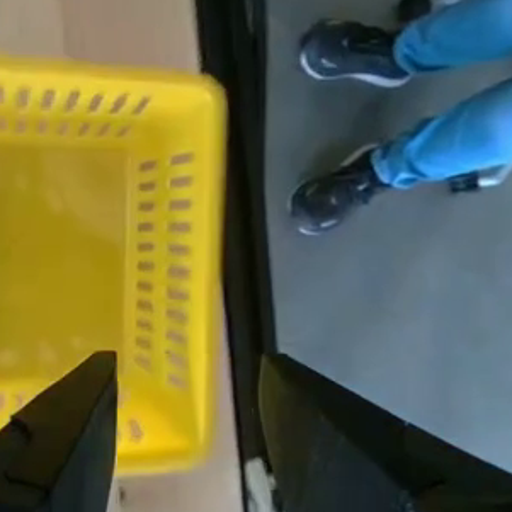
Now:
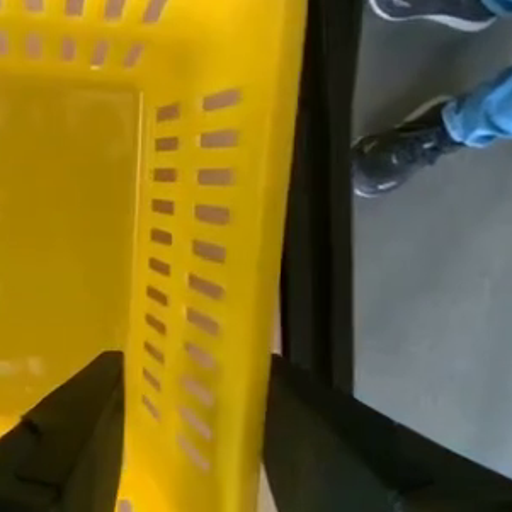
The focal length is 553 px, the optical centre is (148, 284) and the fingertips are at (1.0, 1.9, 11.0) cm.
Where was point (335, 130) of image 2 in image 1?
[253, 181]
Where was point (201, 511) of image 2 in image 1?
[182, 414]
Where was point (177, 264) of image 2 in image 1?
[160, 263]
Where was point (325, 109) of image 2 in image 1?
[246, 167]
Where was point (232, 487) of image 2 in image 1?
[201, 401]
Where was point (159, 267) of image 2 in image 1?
[144, 267]
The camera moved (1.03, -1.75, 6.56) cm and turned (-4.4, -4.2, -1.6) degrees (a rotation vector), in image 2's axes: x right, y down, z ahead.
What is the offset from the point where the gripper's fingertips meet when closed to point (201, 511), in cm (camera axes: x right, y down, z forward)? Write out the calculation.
In image 1: (182, 414)
Lens distortion: small
Without the rotation = (182, 414) rotated by (4.4, 4.2, 1.6) degrees = (219, 372)
Disparity in y = 372 − 511 = -139 px
Pixels from centre = 372 − 284 = 88 px
Depth = (focal length × move down − pixels from centre × move ahead) ÷ disparity = (553 × (-1.75) − 88 × 6.56) ÷ (-139) = (-967.75 − 577.28) ÷ (-139) = -1545.03 ÷ (-139) = 11.1 cm
Right of the camera = (x − centre x) × depth ÷ focal length = (201 − 148) × 11.1 ÷ 553 = 1.1 cm
Down from the camera = (y − centre y) × depth ÷ focal length = (511 − 284) × 11.1 ÷ 553 = 4.6 cm
Offset = (right, down, depth) − fingertips = (1.1, 4.6, 11.1) − (1.0, 1.9, 11.0) = (0.1, 2.7, 0.1) cm
Would the fingertips close on that exact spot? no
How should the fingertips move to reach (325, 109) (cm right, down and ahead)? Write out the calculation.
In image 1: (246, 167)
Lens distortion: small
Without the rotation = (246, 167) rotated by (4.4, 4.2, 1.6) degrees = (295, 123)
Disparity in x = 295 − 325 = -30 px
Pixels from centre = 295 − 148 = 147 px
Depth = (focal length × move right − pixels from centre × move ahead) ÷ disparity = (553 × 1.03 − 147 × 6.56) ÷ (-30) = (569.59 − 964.32) ÷ (-30) = -394.73 ÷ (-30) = 13.2 cm
Right of the camera = (x − centre x) × depth ÷ focal length = (325 − 148) × 13.2 ÷ 553 = 4.2 cm
Down from the camera = (y − centre y) × depth ÷ focal length = (109 − 284) × 13.2 ÷ 553 = -4.2 cm
Offset = (right, down, depth) − fingertips = (4.2, -4.2, 13.2) − (1.0, 1.9, 11.0) = (3.2, -6.1, 2.2) cm
Would the fingertips close on that exact spot? no
